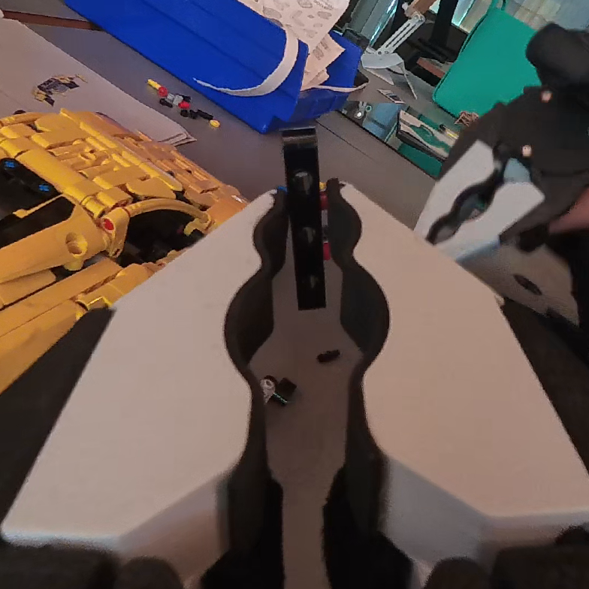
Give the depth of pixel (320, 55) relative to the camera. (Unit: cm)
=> 68.4 cm
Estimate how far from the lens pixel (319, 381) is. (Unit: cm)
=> 33.0 cm
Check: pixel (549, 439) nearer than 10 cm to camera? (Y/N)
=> Y
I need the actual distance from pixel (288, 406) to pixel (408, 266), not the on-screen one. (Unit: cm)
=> 20.7 cm
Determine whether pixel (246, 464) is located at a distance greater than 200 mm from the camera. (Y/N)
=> N
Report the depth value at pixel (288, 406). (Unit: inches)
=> 11.9 in
